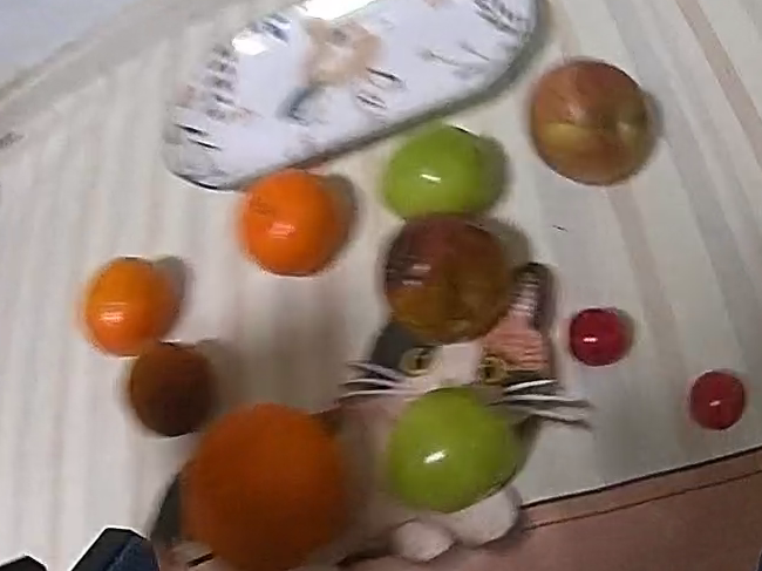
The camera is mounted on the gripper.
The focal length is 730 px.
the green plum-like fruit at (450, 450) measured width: 6 cm.
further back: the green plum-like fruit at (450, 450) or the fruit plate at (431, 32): The fruit plate.
